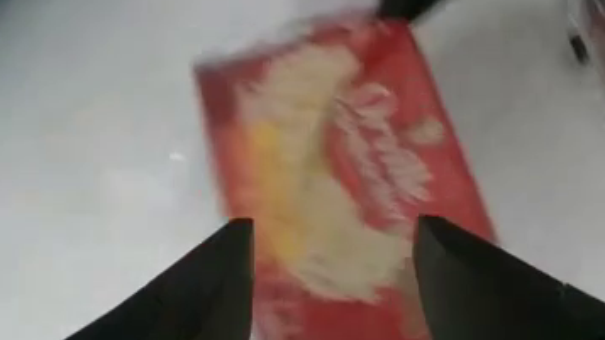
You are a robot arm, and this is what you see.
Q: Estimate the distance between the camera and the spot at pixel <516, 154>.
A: 26.0 cm
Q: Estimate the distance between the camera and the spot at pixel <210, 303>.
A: 6.9 cm
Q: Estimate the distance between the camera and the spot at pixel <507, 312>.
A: 7.1 cm
